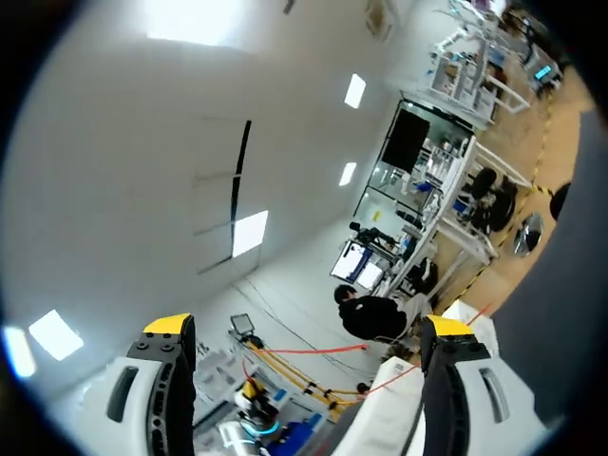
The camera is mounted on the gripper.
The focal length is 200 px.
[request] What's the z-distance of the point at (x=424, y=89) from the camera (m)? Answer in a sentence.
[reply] The camera's distance to the point at (x=424, y=89) comes out to 2.96 metres.
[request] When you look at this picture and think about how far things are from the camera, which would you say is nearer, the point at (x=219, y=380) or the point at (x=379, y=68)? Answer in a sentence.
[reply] Comparing the point at (x=219, y=380) with the point at (x=379, y=68), the nearer to the camera is the point at (x=219, y=380).
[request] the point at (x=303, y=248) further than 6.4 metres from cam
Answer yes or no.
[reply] No
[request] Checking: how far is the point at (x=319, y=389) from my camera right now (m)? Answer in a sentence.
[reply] The point at (x=319, y=389) sits 1.66 metres from the camera.
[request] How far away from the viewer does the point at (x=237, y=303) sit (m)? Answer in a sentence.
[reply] Measured from the camera, the point at (x=237, y=303) is 2.71 metres away.
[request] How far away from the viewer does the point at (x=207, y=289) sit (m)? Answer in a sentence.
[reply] The picture puts the point at (x=207, y=289) at a depth of 2.52 metres.
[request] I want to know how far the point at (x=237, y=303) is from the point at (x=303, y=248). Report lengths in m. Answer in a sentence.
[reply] Taking depth into account, the point at (x=237, y=303) and the point at (x=303, y=248) are 2.00 metres apart.
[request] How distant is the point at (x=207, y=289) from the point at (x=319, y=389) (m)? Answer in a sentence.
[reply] The straight-line distance between the point at (x=319, y=389) and the point at (x=207, y=289) is 1.98 metres.
